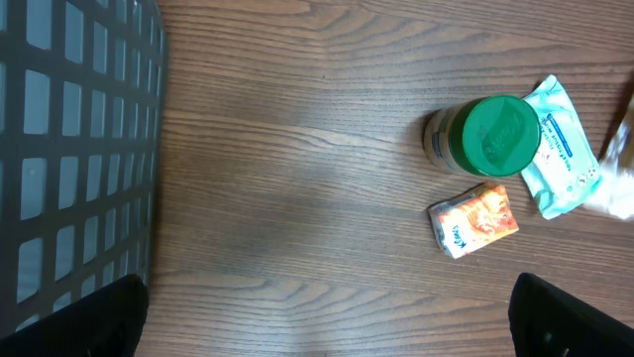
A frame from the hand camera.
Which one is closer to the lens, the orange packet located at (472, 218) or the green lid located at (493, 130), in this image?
green lid
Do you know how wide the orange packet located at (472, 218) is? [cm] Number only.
5.3
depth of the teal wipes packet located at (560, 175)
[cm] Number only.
31.5
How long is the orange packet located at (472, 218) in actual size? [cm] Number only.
7.7
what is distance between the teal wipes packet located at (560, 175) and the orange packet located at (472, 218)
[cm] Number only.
9.8
